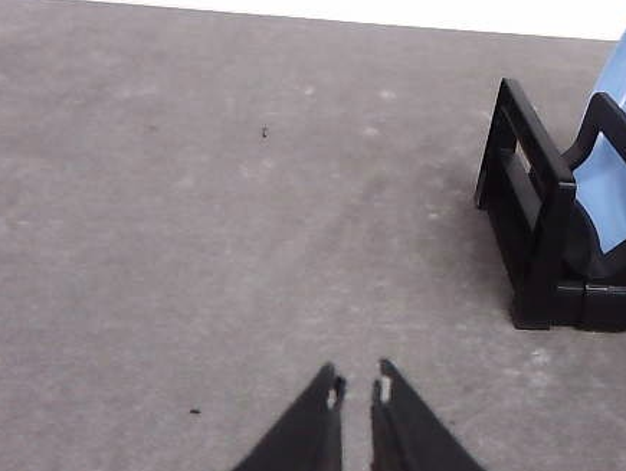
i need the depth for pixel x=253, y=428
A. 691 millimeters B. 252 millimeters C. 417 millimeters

B. 252 millimeters

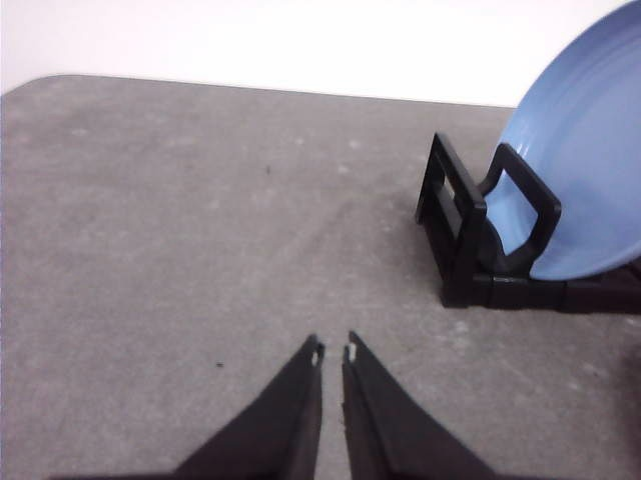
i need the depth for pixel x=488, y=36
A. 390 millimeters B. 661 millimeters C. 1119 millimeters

B. 661 millimeters

